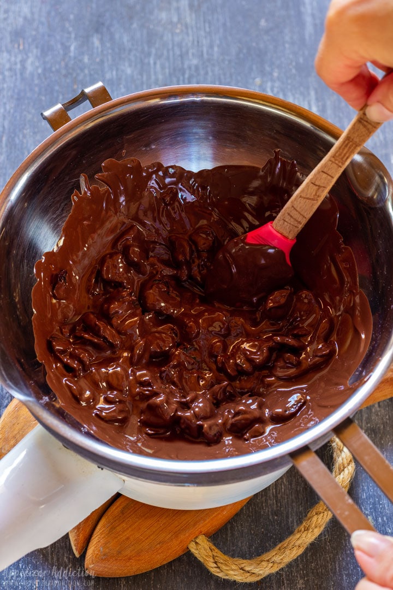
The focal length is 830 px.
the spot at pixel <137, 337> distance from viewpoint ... 45.1 cm
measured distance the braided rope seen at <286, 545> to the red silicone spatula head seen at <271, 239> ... 16.5 cm
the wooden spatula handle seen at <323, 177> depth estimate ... 41.0 cm
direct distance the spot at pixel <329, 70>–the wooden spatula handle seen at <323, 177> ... 5.2 cm
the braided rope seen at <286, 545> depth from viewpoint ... 44.9 cm
